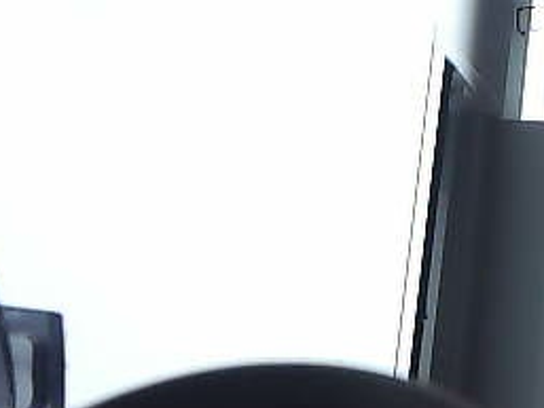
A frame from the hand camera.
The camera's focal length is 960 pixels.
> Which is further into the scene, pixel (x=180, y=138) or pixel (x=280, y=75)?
Pixel (x=280, y=75).
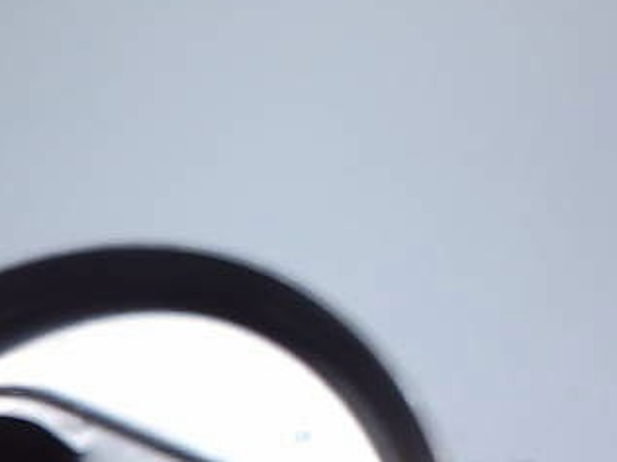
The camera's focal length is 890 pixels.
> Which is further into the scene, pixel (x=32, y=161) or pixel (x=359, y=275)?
Pixel (x=32, y=161).
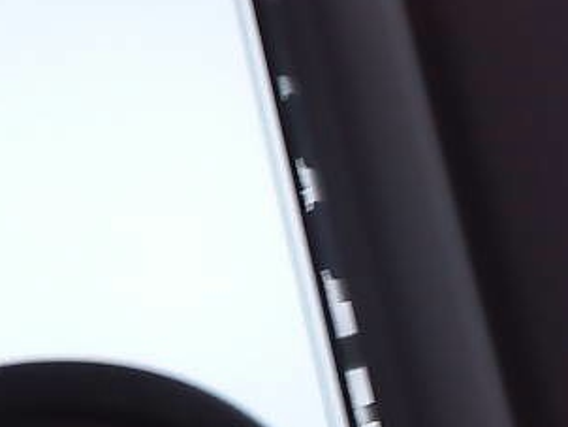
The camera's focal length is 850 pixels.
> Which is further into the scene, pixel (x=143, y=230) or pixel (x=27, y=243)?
Pixel (x=143, y=230).
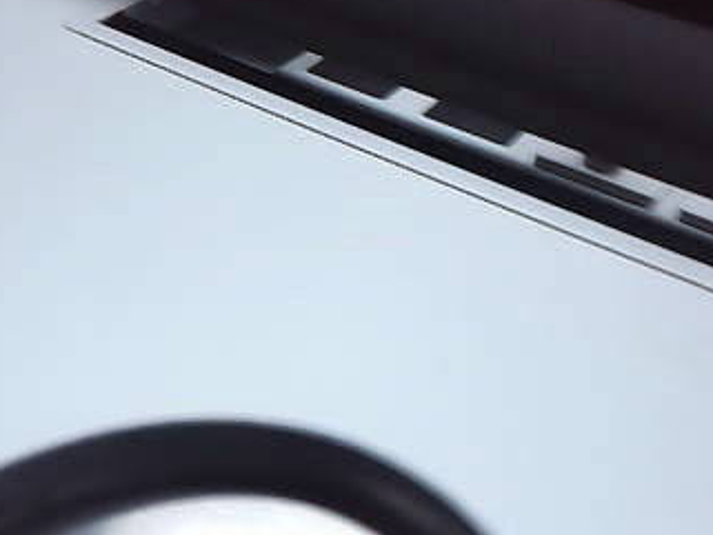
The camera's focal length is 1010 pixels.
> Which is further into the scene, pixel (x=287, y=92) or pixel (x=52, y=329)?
Pixel (x=287, y=92).
